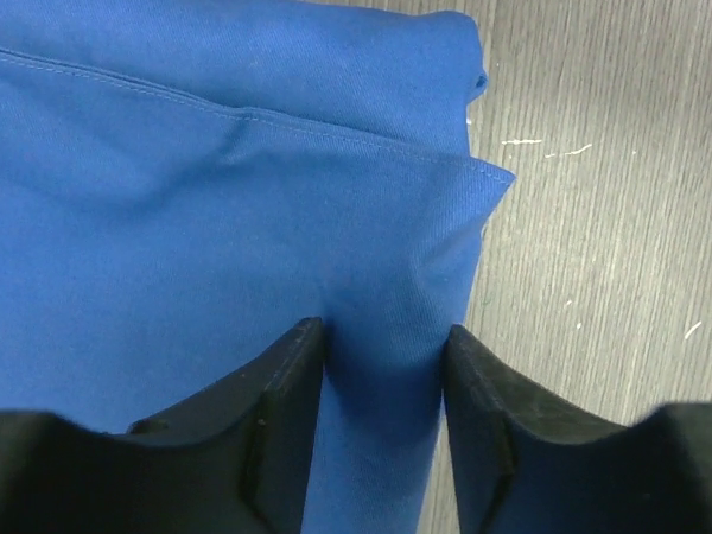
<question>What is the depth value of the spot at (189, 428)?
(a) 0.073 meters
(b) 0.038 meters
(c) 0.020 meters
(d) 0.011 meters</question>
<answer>(a) 0.073 meters</answer>
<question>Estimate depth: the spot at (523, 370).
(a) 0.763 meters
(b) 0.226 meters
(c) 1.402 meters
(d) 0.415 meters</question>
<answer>(b) 0.226 meters</answer>
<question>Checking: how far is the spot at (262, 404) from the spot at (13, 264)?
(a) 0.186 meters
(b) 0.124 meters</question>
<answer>(b) 0.124 meters</answer>
